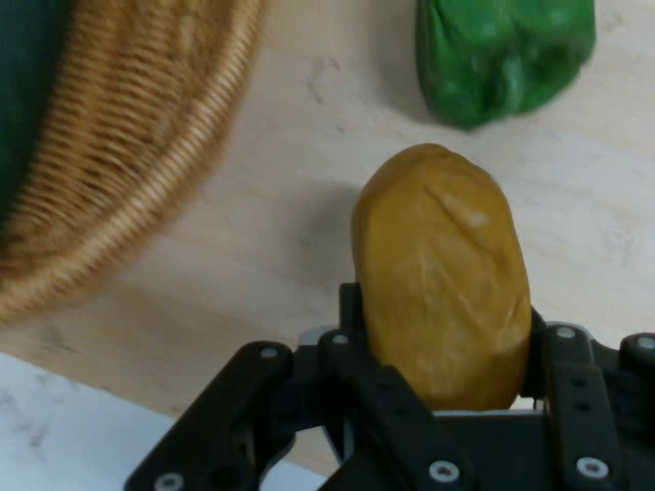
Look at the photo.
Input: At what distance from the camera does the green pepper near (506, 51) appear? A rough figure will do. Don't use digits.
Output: nine inches
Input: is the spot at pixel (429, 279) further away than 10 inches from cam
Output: no
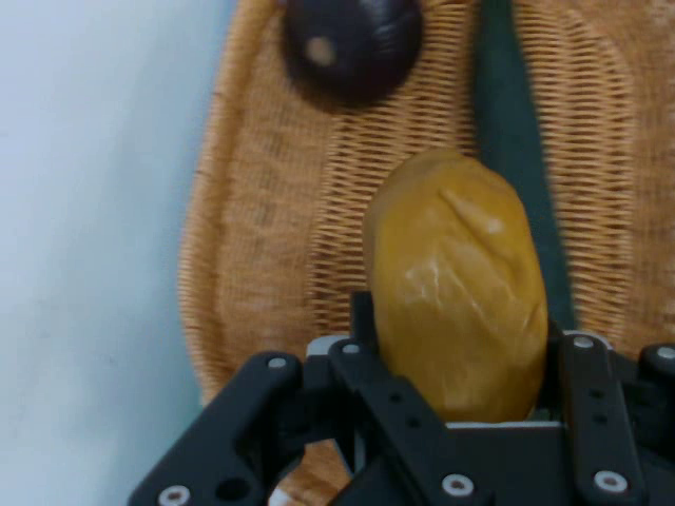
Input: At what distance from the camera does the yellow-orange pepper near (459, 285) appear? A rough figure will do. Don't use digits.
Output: six inches
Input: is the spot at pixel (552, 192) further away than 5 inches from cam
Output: yes
